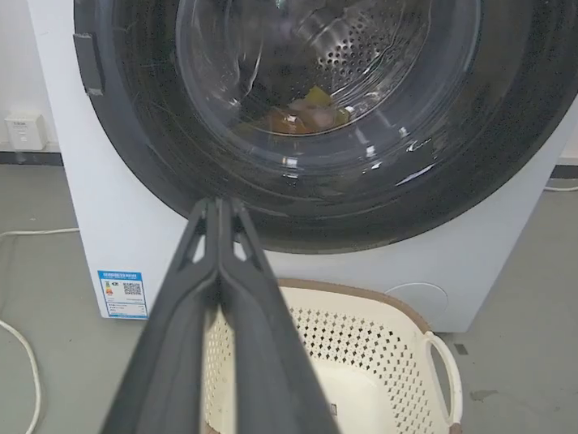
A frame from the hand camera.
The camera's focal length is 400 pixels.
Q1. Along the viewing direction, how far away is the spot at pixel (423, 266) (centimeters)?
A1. ~60.9 cm

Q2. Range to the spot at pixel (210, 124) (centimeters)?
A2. ~46.0 cm

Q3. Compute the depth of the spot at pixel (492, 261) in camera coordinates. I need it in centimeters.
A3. ~61.1 cm

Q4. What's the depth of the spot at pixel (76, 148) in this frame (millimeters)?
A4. ~450 mm

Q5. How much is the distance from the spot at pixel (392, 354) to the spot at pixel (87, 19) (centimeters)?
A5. ~57.5 cm

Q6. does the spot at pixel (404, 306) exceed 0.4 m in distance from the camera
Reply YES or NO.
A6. YES

